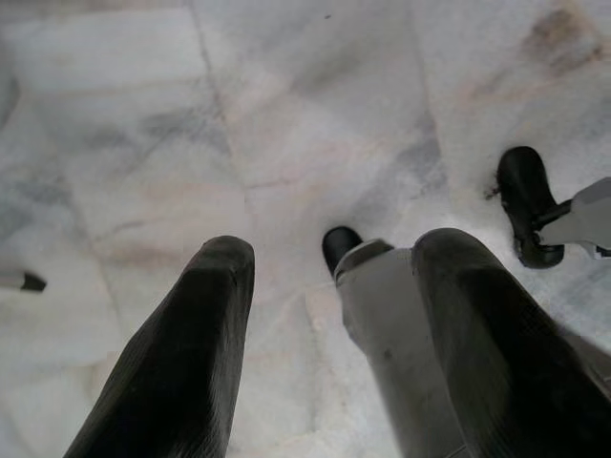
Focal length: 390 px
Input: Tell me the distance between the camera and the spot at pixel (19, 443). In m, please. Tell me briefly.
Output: Maybe 0.696 m.
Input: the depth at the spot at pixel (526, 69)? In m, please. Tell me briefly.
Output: 0.599 m or so.
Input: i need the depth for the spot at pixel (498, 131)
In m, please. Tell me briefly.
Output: Looks like 0.609 m.
